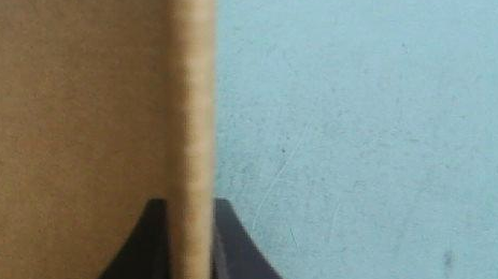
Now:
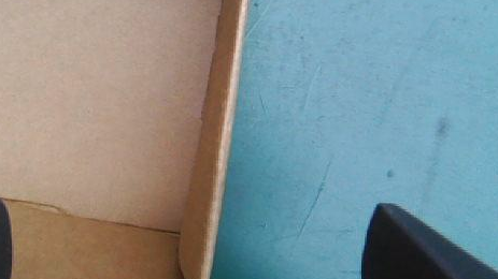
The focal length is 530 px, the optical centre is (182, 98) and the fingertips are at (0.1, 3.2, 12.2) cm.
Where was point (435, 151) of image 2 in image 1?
out of view
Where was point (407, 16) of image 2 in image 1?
[408, 163]
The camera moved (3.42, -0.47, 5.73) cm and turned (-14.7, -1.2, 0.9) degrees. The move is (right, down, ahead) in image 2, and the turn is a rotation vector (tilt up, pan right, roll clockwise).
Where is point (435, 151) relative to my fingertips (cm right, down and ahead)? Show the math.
Same point in image 1: out of view, so can't triangulate
Depth by eye ≈ 28.4 cm
Right of the camera ≈ 13.4 cm
Down from the camera ≈ 2.8 cm
Offset = (right, down, depth) - fingertips = (13.4, 2.8, 28.4) - (0.1, 3.2, 12.2) = (13.3, -0.4, 16.2) cm
Between the fingers? no
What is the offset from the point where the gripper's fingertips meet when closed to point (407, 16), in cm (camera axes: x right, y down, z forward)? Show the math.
Same point in image 1: (408, 163)
Lens distortion: small
Corrected for the turn = (408, 163) rotated by (14.7, 1.2, -0.9) degrees = (422, 23)
Shift in x = 422 - 407 = 15 px
Pixels from centre = 422 - 182 = 240 px
Depth = (focal length · move right - pixels from centre · move ahead) / shift = (530 · 3.42 - 240 · 5.73) / 15 = (1812.6 - 1375.2) / 15 = 437.4 / 15 = 29.2 cm
Right of the camera = (x - centre x) · depth / focal length = (407 - 182) · 29.2 / 530 = 12.4 cm
Down from the camera = (y - centre y) · depth / focal length = (16 - 98) · 29.2 / 530 = -4.5 cm
Offset = (right, down, depth) - fingertips = (12.4, -4.5, 29.2) - (0.1, 3.2, 12.2) = (12.3, -7.7, 17.0) cm
Between the fingers? no
